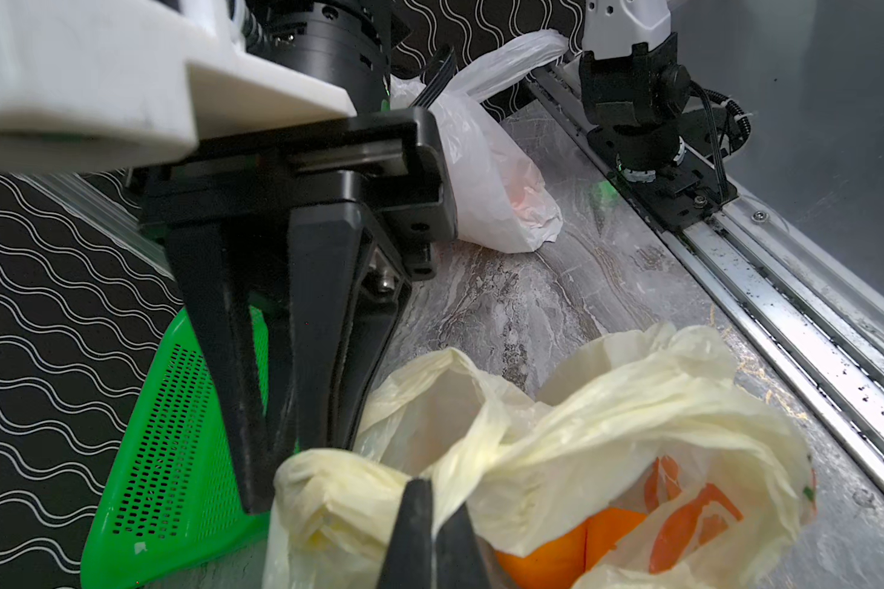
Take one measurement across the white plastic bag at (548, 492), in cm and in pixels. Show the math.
True size ≈ 15.7 cm
Opposite edges: (276, 492), (812, 492)
Size in the image = 812 - 276 = 536 px
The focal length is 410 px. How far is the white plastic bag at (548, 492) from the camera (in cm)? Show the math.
Distance from the camera = focal length × true size / size in the image = 410 × 15.7 / 536 = 12.0 cm
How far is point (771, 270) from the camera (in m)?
0.351
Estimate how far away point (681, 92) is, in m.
0.371
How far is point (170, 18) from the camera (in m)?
0.060
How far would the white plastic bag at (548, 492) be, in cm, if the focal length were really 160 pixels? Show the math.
Distance from the camera = focal length × true size / size in the image = 160 × 15.7 / 536 = 4.7 cm
